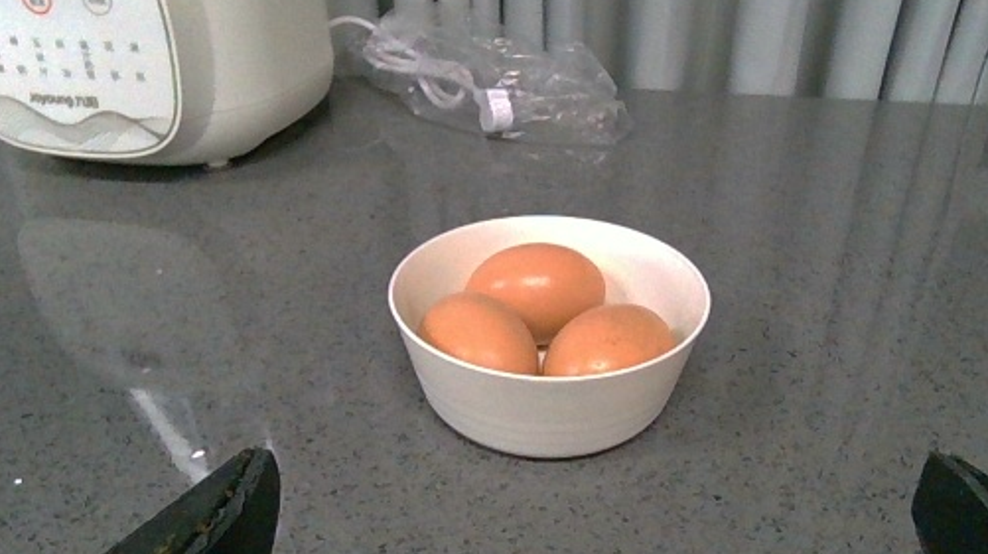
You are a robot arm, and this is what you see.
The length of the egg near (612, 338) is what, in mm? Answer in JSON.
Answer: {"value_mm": 43}
